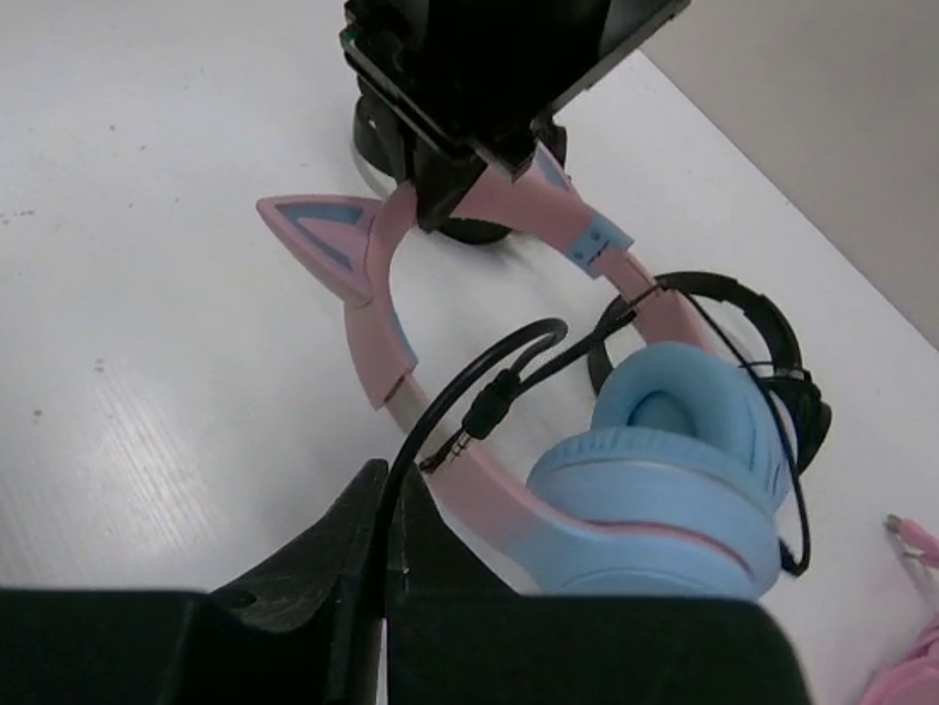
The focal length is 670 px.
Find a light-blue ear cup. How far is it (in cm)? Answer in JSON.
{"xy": [681, 450], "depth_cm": 22.1}
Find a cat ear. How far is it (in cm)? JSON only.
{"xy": [324, 231], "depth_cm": 24.2}
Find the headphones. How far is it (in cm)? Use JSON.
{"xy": [659, 502], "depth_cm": 21.3}
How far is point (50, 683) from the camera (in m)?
0.031
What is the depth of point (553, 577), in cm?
22.1
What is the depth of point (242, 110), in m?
0.497
